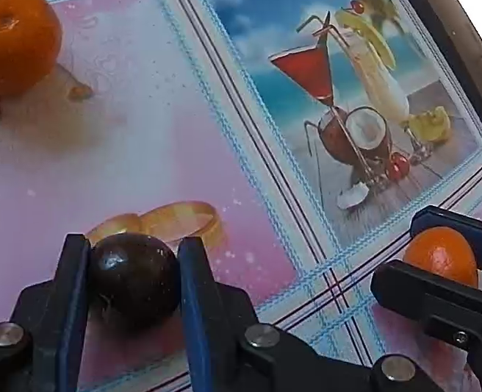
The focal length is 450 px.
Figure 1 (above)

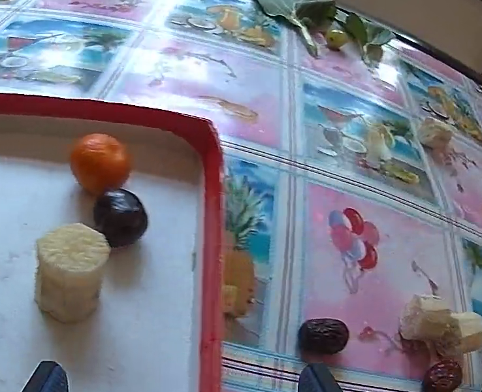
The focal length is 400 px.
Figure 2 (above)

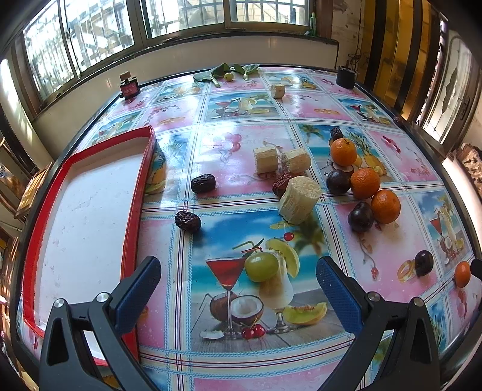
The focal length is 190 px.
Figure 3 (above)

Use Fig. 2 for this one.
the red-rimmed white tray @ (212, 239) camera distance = 19.4 centimetres
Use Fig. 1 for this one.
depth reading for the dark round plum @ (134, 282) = 10.7 centimetres
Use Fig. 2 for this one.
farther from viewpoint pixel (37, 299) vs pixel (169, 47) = pixel (169, 47)
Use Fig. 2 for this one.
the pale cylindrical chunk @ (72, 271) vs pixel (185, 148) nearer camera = the pale cylindrical chunk @ (72, 271)
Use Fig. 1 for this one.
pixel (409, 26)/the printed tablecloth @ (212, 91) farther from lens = pixel (409, 26)
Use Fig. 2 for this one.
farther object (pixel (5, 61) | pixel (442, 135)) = pixel (442, 135)
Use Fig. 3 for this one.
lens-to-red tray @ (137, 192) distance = 16.5 centimetres
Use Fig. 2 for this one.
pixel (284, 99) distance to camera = 33.6 centimetres
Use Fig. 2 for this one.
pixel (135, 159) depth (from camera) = 23.7 centimetres
